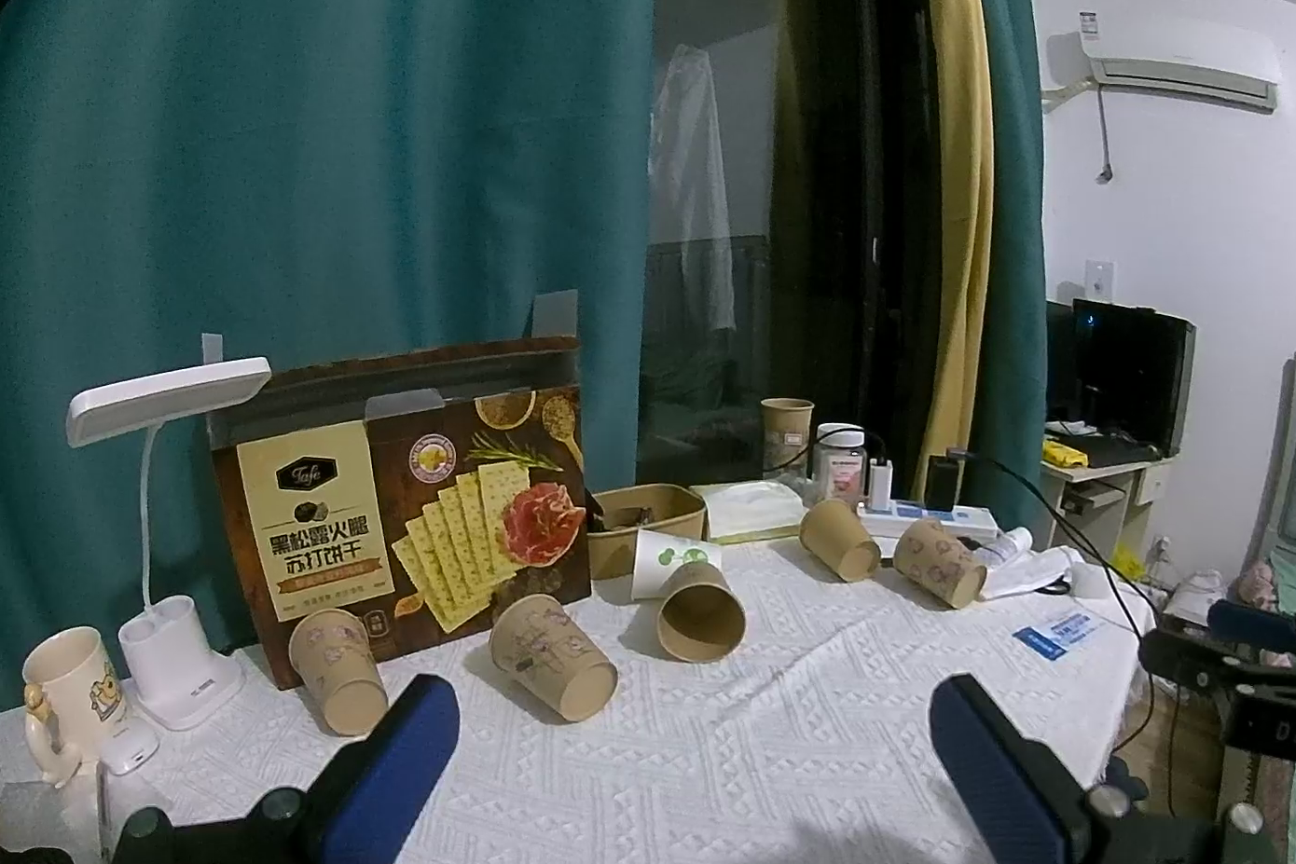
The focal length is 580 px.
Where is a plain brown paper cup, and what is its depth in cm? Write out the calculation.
Position in the image: (835, 537)
Edge pixels: (809, 510), (875, 569)
Span in pixels = sqrt((875 - 809)**2 + (569 - 510)**2) = 89 px
Real span ~ 9.8 cm
Depth = focal length * real span / span in pixels = 580 * 9.8 / 89 = 63.9 cm
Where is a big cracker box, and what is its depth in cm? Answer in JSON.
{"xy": [410, 495], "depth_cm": 42.8}
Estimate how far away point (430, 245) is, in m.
0.49
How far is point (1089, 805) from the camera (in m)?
0.06
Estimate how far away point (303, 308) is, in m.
0.41
